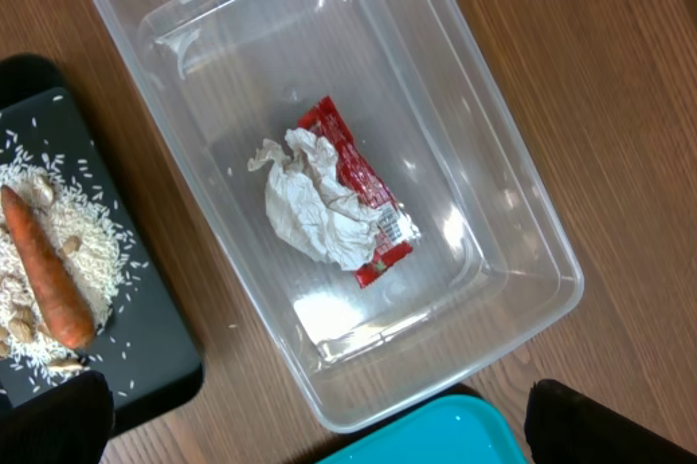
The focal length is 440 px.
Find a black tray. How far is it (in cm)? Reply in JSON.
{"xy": [16, 89], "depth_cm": 32.1}
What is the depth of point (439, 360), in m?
0.37
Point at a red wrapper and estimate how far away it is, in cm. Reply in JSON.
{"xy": [321, 121], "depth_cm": 30.4}
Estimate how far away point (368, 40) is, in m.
0.35
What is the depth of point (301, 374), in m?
0.26
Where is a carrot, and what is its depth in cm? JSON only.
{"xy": [65, 309], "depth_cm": 31.4}
